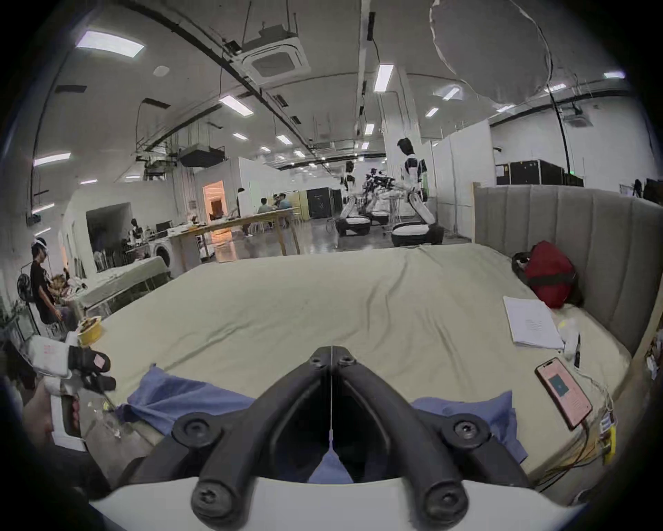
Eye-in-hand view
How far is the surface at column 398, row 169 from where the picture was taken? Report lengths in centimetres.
Around 518 cm.
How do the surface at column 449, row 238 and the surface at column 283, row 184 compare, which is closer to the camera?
The surface at column 449, row 238.
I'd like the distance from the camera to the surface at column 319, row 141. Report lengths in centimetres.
Around 822 cm.
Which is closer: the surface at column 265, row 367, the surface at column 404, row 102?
The surface at column 265, row 367.
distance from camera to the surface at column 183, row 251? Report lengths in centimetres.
Around 231 cm.
